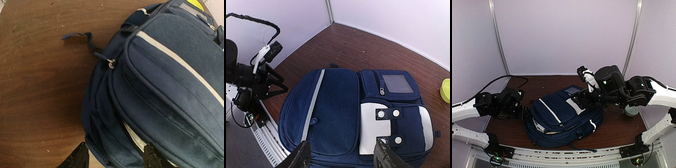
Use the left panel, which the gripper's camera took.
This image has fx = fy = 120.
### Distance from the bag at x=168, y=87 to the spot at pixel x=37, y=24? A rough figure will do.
Roughly 0.37 meters

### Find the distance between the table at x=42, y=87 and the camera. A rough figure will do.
Roughly 0.23 meters

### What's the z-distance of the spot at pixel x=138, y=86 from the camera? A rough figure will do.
Roughly 0.11 meters

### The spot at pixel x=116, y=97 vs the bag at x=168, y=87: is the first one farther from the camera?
Yes

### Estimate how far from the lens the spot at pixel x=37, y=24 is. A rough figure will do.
Roughly 0.26 meters

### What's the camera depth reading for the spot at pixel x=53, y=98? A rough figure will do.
Roughly 0.23 meters

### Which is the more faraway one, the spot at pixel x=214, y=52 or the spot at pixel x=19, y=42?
The spot at pixel x=19, y=42

